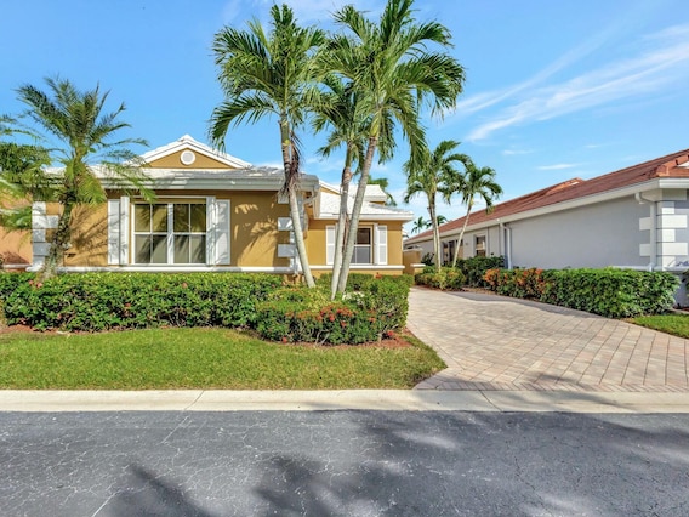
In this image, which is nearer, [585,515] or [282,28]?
[585,515]

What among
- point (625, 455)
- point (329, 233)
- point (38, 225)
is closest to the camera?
point (625, 455)

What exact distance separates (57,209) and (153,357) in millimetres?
6406

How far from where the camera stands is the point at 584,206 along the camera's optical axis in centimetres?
1304

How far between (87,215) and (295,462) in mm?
9312

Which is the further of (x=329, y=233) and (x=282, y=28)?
(x=329, y=233)

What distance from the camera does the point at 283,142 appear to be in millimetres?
7888

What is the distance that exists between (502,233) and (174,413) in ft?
58.6

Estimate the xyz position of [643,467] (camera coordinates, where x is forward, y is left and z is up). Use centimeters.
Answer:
(309, -244, -171)

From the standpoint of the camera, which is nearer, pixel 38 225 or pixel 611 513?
pixel 611 513

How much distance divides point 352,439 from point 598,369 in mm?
4359

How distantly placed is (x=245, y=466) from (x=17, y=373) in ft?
14.0

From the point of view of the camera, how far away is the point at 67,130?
299 inches

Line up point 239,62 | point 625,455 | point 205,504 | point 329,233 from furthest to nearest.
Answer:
point 329,233, point 239,62, point 625,455, point 205,504

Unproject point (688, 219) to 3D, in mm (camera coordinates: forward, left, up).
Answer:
(10012, -9043, 1040)

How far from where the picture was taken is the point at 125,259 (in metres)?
9.26

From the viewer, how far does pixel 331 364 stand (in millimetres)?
5435

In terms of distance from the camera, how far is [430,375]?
530 cm

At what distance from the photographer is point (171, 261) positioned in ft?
31.2

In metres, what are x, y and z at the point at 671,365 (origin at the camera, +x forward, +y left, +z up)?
(5.81, -5.00, -1.65)

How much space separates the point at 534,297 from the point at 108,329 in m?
13.5

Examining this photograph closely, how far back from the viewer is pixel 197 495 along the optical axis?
2.57 meters

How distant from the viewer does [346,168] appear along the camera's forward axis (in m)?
8.46
